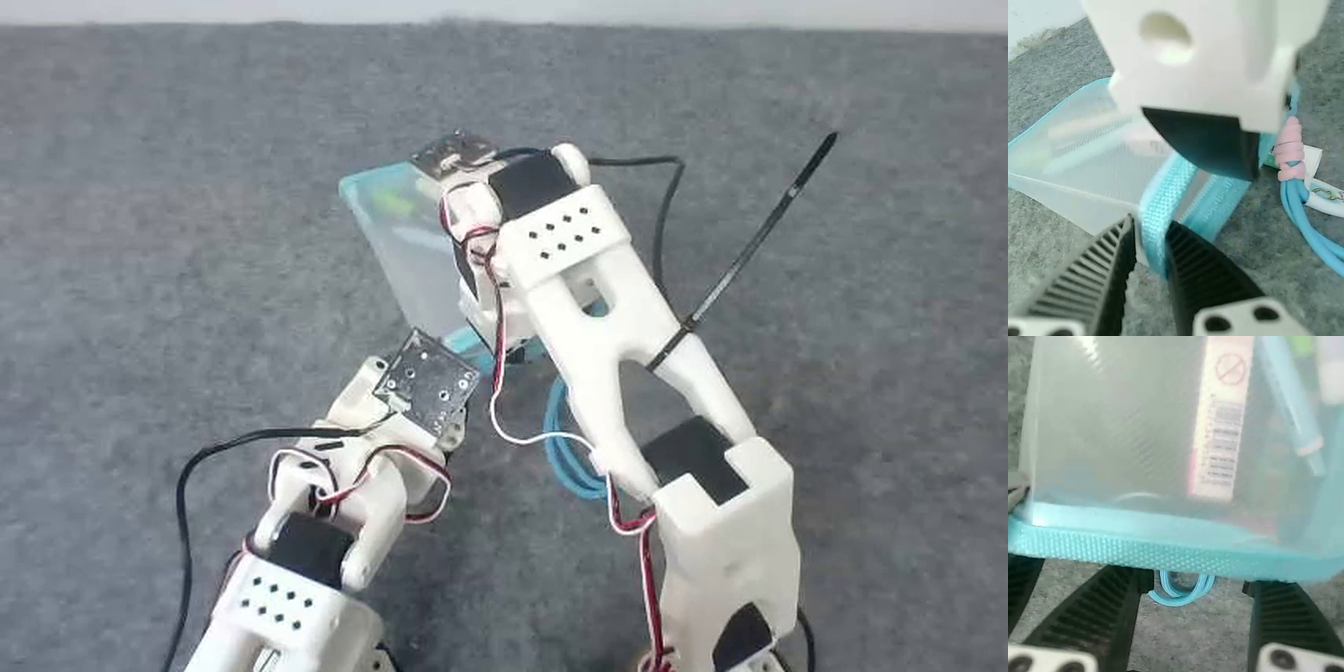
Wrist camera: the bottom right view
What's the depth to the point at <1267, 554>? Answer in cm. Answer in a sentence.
The point at <1267, 554> appears at a camera distance of 12.3 centimetres.
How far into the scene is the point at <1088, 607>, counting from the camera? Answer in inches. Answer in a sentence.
Along the camera's viewing axis, the point at <1088, 607> is 4.1 inches out.
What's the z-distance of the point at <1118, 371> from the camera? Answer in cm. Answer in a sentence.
In camera coordinates, the point at <1118, 371> has a depth of 13.6 centimetres.
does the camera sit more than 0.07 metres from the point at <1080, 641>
yes
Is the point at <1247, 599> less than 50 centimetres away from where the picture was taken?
yes
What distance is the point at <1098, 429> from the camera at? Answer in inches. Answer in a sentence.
The camera sees the point at <1098, 429> at a depth of 5.3 inches.
